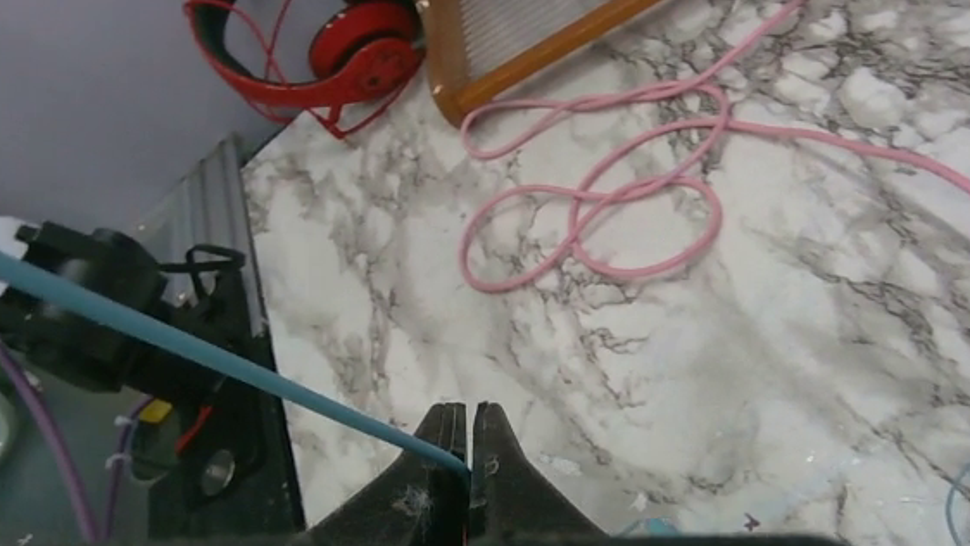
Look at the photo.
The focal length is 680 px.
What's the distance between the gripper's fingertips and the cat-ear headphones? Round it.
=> 0.42 meters
